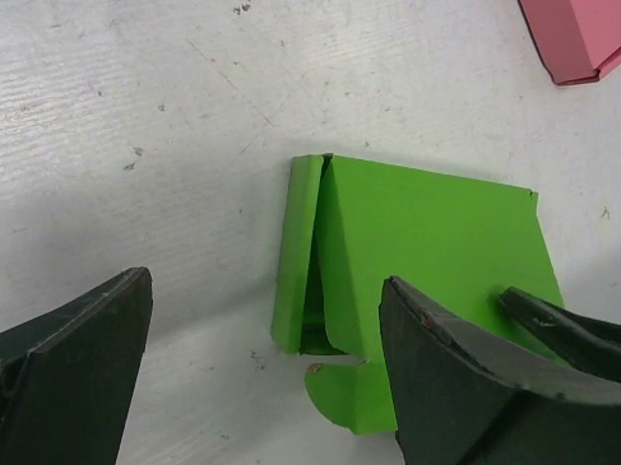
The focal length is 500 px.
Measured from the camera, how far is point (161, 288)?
196mm

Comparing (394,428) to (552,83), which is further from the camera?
(552,83)

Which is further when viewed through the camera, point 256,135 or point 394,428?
point 256,135

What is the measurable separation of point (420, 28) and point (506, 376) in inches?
8.24

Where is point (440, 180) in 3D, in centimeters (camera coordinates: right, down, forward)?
(5.7, -2.3, 22.6)

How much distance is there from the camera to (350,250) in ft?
0.616

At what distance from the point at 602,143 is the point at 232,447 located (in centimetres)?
28.2

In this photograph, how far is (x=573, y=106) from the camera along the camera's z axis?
30.4 centimetres

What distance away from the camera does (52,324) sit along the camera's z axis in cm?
9.6

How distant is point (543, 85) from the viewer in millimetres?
291

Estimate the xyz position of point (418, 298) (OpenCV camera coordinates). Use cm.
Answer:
(2.5, 1.6, 12.0)

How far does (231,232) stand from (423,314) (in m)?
0.116

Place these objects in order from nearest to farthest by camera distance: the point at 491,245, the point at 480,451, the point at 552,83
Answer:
the point at 480,451 → the point at 491,245 → the point at 552,83

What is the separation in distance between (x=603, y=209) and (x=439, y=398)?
0.946 ft

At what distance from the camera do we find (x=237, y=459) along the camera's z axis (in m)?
0.220

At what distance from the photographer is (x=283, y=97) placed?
0.703ft

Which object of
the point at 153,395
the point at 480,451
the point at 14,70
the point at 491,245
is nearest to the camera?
the point at 480,451

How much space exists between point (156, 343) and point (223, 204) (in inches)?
2.45

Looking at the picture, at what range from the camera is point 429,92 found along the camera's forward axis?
251 mm

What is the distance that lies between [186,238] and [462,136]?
0.153 m

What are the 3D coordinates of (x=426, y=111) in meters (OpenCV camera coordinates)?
(0.057, -0.060, 0.252)

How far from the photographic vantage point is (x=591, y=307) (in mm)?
331

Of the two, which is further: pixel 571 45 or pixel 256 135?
pixel 571 45
